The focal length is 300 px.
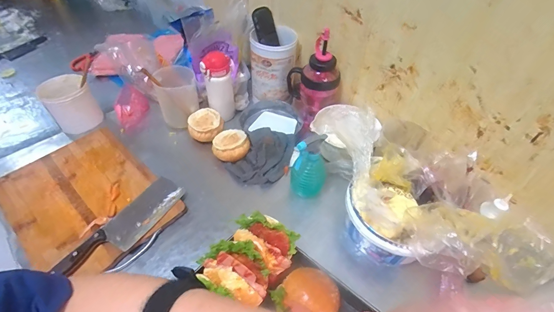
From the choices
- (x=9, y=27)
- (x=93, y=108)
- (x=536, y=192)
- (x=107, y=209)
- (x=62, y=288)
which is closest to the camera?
(x=62, y=288)

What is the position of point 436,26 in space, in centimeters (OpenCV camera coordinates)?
(29.9, -24.2, 55.6)

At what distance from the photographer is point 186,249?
1.970 feet

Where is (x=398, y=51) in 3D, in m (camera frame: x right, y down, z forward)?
(0.261, -0.224, 0.636)

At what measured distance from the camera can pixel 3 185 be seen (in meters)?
0.67

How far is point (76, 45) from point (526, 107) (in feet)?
4.37

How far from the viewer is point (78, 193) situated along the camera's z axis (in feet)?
2.17

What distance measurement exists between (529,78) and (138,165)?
804 millimetres

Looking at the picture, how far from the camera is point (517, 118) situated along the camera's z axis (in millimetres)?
532

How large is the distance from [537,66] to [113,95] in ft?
3.71

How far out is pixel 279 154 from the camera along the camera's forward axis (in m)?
0.75

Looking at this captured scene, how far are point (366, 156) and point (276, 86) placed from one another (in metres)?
0.35

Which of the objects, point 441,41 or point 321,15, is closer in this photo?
point 441,41

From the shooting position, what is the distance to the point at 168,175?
2.443 feet

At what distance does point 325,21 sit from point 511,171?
0.51 metres

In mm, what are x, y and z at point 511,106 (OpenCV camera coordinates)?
(418, -88, 530)

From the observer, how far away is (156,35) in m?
1.12

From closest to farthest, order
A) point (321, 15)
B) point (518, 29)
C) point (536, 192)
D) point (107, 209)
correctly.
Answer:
point (518, 29), point (536, 192), point (107, 209), point (321, 15)

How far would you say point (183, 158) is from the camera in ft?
2.54

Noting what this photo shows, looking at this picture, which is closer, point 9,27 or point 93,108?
point 93,108

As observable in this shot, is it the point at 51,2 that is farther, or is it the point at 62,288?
the point at 51,2

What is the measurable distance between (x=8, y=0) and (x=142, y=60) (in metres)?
1.12

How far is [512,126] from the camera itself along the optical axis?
54.4 centimetres
